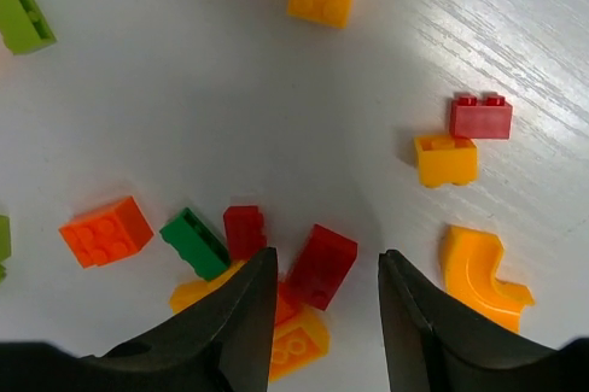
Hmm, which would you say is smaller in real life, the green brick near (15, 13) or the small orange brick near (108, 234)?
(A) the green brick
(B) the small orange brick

(A) the green brick

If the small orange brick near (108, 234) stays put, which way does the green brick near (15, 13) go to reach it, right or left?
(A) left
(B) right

(B) right

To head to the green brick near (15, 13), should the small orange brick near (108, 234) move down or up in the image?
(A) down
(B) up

(B) up

